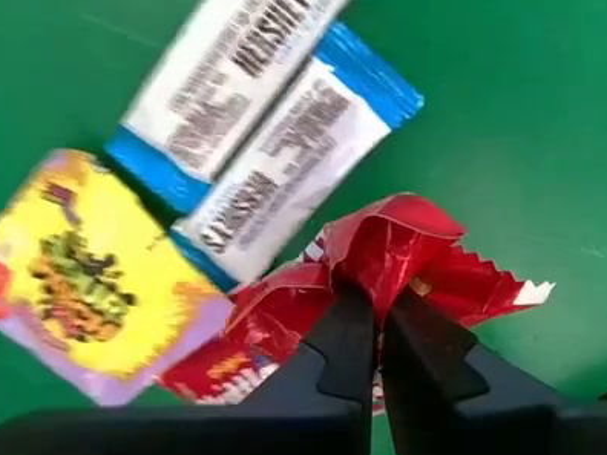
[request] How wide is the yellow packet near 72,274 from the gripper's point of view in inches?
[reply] Approx. 3.0in
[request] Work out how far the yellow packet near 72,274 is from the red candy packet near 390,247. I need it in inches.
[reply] Approx. 4.7in
